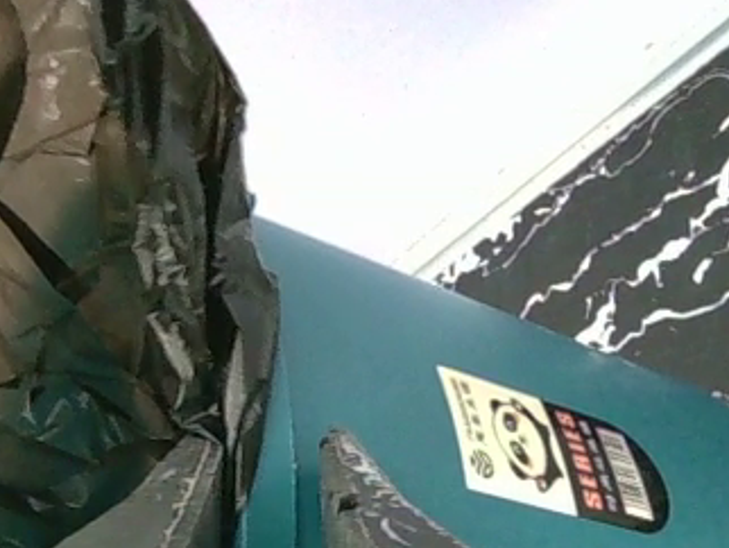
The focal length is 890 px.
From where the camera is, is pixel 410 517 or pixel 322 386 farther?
pixel 322 386

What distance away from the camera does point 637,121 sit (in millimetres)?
464

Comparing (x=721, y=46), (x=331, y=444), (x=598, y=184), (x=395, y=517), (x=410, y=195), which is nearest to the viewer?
(x=395, y=517)

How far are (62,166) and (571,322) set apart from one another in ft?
1.17

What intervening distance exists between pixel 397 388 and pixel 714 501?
0.11 meters

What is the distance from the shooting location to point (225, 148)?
0.15 m

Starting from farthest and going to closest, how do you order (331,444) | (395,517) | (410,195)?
1. (410,195)
2. (331,444)
3. (395,517)

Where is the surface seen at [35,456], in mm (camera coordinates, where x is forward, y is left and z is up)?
(138, 54, -30)

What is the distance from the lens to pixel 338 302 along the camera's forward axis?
182 millimetres

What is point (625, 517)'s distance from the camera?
0.20 metres

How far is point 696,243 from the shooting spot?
0.41m

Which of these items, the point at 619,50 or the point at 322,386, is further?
the point at 619,50

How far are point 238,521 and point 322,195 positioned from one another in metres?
0.49

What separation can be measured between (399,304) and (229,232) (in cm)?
6.5

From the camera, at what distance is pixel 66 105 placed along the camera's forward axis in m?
0.15

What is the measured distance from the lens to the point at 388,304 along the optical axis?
0.646 ft

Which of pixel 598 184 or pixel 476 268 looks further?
pixel 476 268

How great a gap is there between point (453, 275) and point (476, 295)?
0.03m

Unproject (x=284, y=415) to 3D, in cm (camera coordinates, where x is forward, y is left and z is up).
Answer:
(14.1, 1.3, -2.3)

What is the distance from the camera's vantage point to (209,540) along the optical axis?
0.350ft

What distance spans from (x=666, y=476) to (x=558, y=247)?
27.3cm

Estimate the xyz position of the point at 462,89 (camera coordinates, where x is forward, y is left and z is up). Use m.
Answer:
(0.539, -0.057, 0.108)

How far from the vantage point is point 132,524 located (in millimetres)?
96
